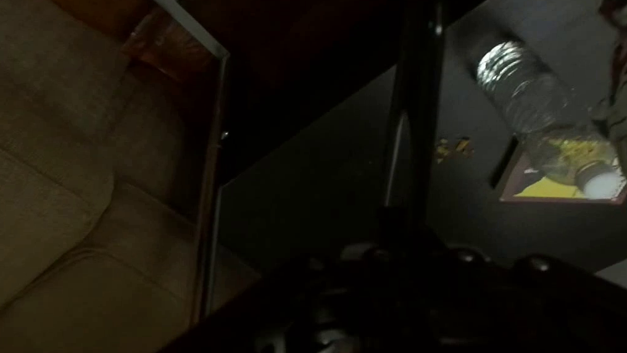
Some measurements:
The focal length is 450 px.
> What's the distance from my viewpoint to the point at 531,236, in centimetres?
around 70.0 cm
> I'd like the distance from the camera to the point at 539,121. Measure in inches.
around 16.1 in
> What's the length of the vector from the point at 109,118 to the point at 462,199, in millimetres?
around 584 mm
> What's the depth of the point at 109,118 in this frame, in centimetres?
around 76.9 cm
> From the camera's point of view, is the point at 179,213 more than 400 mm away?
yep
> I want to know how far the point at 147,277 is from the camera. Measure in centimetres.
around 67.1 cm
